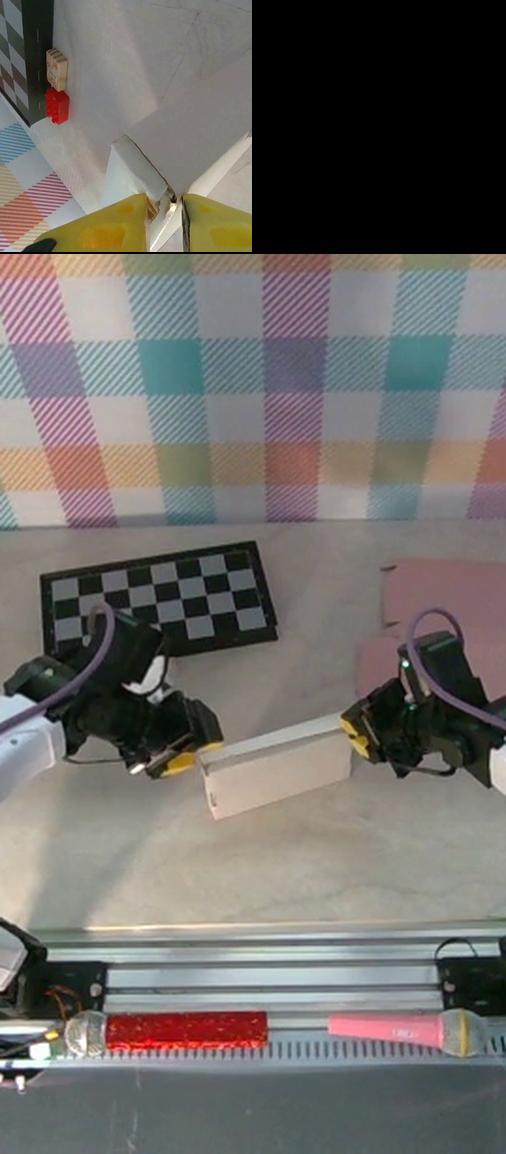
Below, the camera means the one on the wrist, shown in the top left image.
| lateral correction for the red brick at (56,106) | left |
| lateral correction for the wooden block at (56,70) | left |
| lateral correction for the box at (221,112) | right |
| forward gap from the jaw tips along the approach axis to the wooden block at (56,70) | 28.7 cm |
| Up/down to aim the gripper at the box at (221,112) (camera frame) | up |
